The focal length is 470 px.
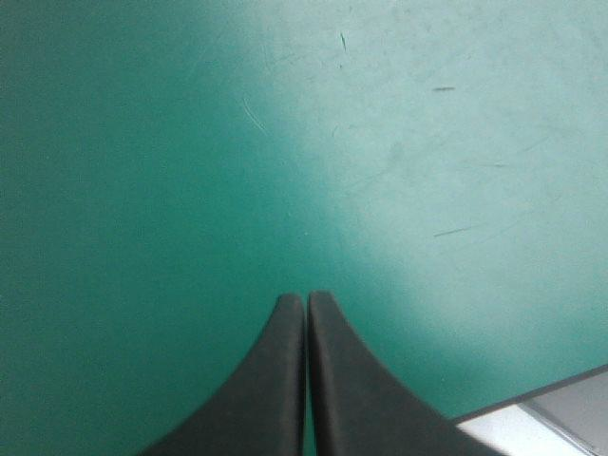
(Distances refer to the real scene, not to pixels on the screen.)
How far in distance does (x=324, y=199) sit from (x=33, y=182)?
138 mm

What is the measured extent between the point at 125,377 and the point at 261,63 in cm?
14.9

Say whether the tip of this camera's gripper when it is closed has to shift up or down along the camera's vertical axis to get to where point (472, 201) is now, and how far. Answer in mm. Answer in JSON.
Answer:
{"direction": "up", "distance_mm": 33}

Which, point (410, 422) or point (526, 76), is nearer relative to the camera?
point (410, 422)

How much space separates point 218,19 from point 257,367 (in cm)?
18.0

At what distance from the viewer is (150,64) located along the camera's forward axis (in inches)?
8.69

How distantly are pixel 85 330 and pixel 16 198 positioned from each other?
0.236 feet

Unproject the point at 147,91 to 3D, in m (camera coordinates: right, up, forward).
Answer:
(-0.071, 0.052, 0.219)

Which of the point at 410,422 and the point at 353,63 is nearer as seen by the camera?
the point at 410,422

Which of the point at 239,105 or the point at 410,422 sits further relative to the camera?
the point at 239,105

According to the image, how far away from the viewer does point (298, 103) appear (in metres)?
0.206

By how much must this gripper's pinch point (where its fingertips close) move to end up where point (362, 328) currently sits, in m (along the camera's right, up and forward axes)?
(0.023, -0.018, 0.069)

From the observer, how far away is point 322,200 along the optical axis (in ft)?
0.651

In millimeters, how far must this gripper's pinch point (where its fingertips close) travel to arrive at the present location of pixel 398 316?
78

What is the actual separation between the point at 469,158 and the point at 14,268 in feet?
0.680

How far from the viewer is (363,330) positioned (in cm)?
18.8

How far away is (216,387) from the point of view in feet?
0.640

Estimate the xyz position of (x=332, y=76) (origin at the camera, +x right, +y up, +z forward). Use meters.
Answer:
(0.014, 0.056, 0.206)

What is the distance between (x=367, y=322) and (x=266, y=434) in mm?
131

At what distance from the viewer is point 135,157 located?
0.215 m

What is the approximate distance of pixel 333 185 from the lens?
0.652 ft

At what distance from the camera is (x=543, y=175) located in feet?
0.608

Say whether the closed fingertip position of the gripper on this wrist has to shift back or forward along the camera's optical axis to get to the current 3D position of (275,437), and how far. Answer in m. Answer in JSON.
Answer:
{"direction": "back", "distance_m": 0.059}

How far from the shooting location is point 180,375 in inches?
7.80

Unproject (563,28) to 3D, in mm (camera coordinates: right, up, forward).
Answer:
(106, 72, 192)
